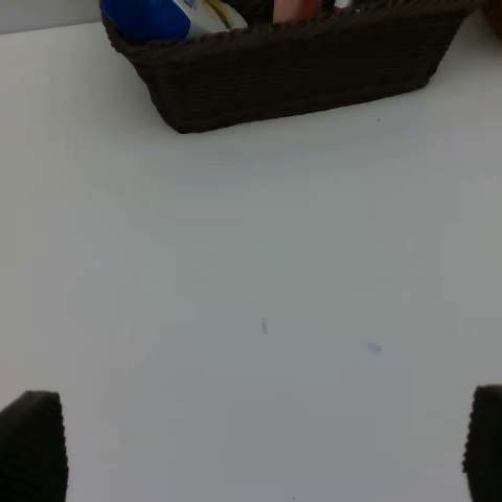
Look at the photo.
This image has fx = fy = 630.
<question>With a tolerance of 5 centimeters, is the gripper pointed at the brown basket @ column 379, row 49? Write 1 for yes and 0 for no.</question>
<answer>0</answer>
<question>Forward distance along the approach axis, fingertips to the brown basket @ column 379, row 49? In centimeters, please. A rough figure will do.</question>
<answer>Roughly 42 centimeters.</answer>
